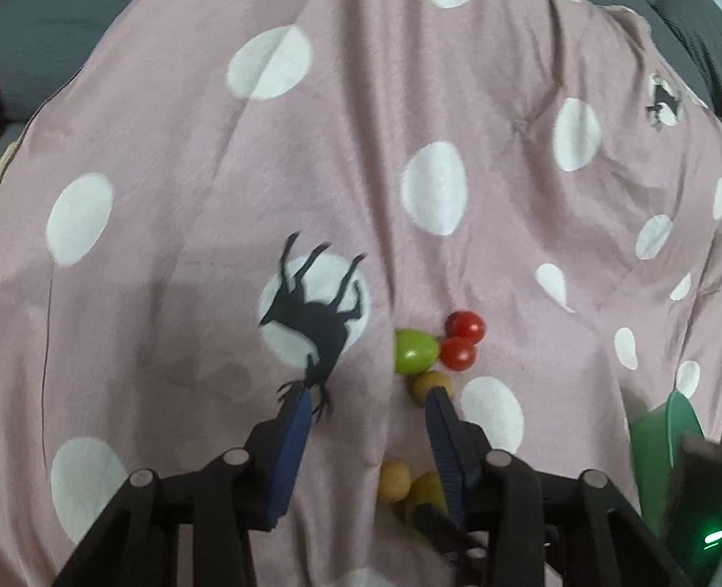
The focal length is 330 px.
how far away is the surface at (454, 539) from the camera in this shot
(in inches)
4.7 in
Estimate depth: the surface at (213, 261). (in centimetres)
20.5 cm
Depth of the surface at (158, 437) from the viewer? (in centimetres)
15.5 cm
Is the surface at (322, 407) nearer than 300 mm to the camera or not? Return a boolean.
True
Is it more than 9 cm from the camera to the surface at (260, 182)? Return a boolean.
True
